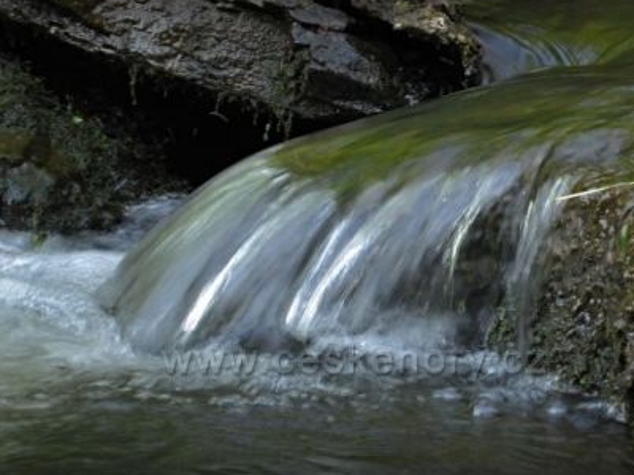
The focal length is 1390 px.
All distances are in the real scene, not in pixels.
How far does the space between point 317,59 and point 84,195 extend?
1.10 metres

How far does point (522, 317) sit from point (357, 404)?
0.54m

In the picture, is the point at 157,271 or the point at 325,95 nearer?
the point at 157,271

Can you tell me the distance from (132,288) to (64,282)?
464 millimetres

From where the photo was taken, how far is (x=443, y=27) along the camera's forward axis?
223 inches

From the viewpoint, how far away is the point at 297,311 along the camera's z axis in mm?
4163

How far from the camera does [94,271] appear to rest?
5.10m

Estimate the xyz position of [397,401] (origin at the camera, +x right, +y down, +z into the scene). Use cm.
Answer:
(21, 44, 369)

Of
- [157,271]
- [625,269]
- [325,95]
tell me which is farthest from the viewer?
[325,95]

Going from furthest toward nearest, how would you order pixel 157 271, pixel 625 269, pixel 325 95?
pixel 325 95 > pixel 157 271 > pixel 625 269

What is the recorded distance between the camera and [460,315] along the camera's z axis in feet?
13.0

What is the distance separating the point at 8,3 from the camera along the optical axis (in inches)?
235

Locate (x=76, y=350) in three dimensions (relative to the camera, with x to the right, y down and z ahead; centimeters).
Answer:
(-72, 34, 418)

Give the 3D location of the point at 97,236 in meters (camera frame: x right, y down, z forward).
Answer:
(-0.87, 0.00, 5.55)

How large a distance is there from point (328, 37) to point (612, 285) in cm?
236

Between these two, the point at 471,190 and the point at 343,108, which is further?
the point at 343,108

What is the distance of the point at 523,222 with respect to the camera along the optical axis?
155 inches

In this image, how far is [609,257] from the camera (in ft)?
12.0

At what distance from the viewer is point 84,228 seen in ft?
18.3

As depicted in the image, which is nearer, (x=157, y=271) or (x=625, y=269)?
(x=625, y=269)

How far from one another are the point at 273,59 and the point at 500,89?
1.00 meters

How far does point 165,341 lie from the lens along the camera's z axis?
4.23 metres

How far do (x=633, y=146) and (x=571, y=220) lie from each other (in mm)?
348
